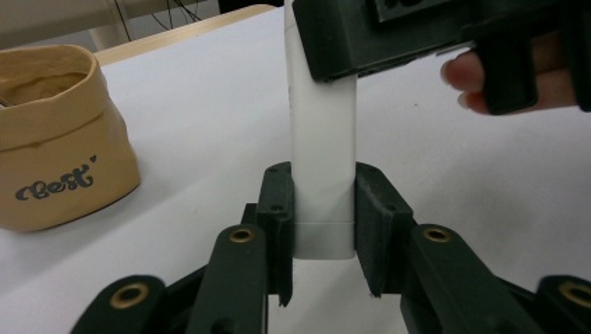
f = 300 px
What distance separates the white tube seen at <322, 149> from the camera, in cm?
8 cm.
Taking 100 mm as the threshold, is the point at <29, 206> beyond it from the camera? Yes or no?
Yes.
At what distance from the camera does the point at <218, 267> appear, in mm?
57 mm.
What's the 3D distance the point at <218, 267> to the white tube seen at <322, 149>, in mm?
41 mm.
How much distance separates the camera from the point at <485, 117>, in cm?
26 cm.
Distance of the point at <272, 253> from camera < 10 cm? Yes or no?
Yes.
